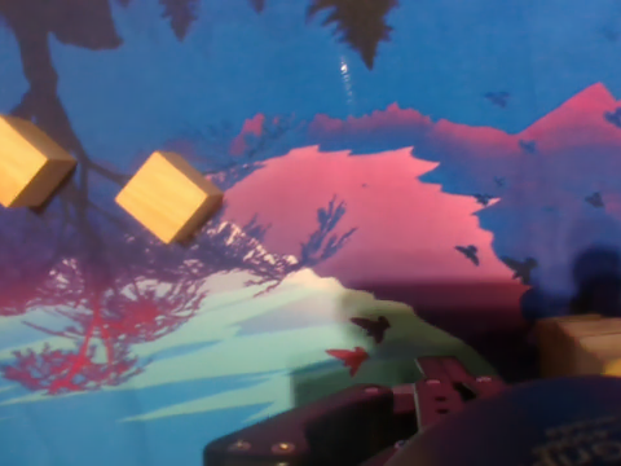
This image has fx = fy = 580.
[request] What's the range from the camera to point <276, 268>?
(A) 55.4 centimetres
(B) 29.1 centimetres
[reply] (B) 29.1 centimetres
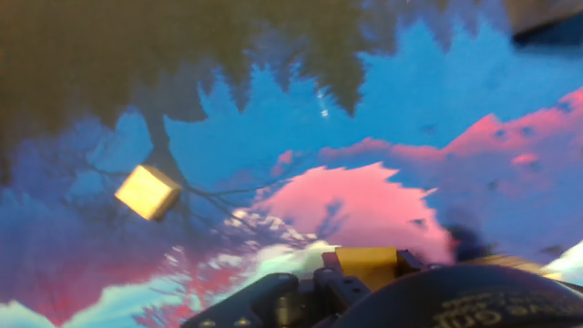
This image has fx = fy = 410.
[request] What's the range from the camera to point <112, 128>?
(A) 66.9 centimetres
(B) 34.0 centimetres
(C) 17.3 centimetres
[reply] (B) 34.0 centimetres
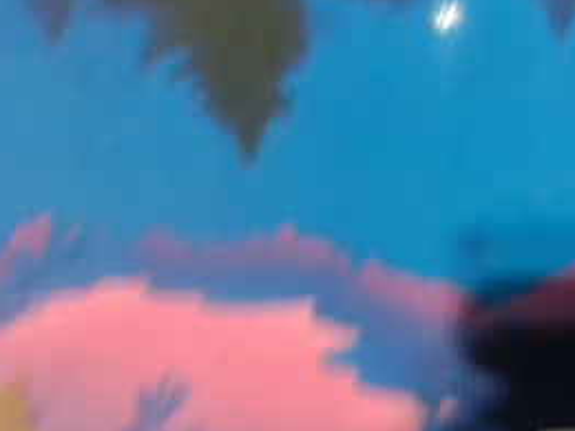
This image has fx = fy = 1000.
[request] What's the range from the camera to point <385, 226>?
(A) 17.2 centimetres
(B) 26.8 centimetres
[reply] (B) 26.8 centimetres
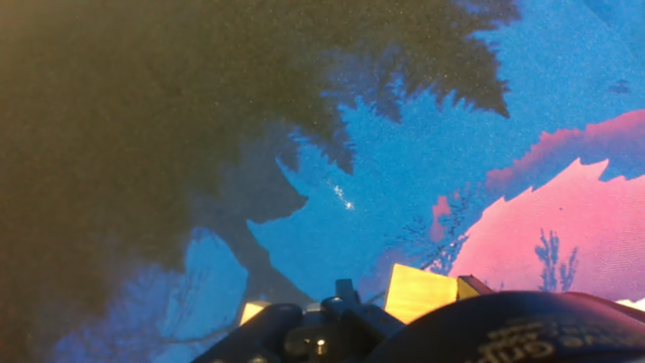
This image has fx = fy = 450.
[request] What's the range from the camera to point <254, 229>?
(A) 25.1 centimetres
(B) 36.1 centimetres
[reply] (A) 25.1 centimetres
